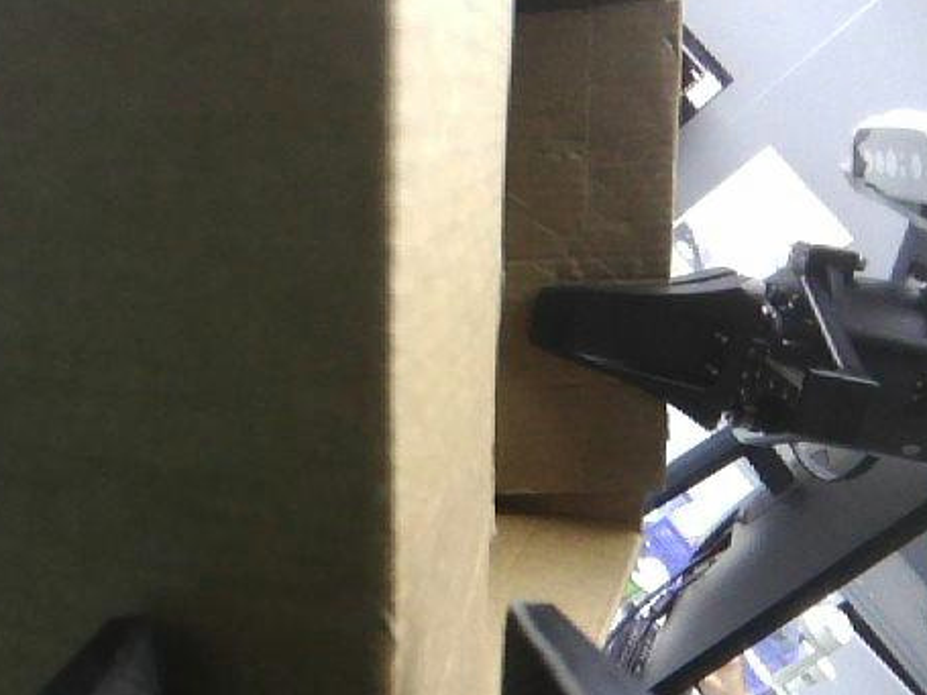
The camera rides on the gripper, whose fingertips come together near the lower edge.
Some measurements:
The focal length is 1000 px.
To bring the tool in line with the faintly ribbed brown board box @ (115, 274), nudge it left.
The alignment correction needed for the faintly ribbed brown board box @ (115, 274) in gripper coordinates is 0.9 inches to the left and 1.9 inches up.
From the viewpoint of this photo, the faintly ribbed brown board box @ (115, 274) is 4.3 inches away.
